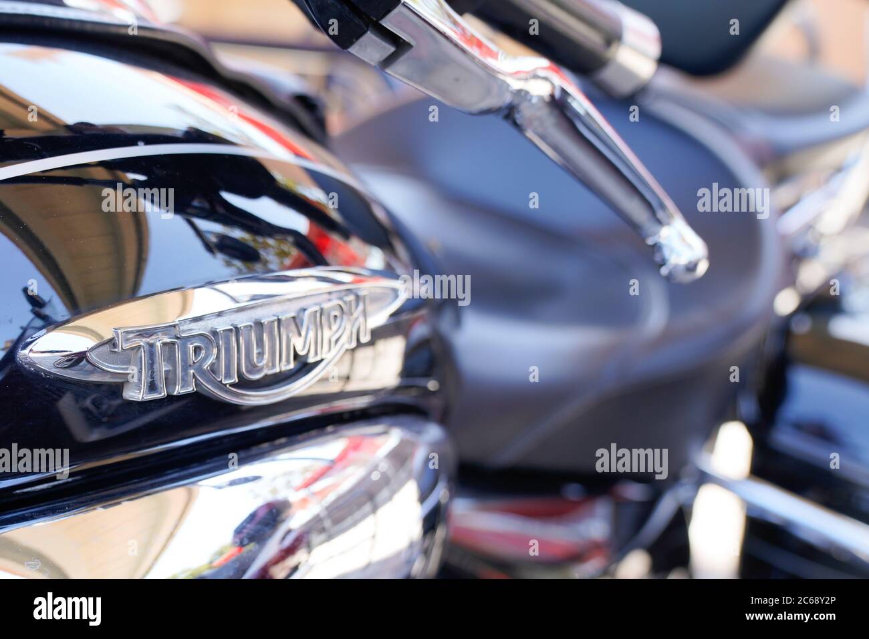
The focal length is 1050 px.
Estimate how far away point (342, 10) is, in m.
0.427
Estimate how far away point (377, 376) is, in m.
0.510
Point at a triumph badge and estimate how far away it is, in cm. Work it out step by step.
Location: (223, 335)
Endpoints: (28, 364), (403, 301)
Size in pixels = sqrt((403 - 28)^2 + (364 - 301)^2) = 380 px
Actual size ≈ 16.5 cm
Distance = focal length * actual size / size in pixels = 1050 * 16.5 / 380 = 45.6 cm
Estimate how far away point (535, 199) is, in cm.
66.8
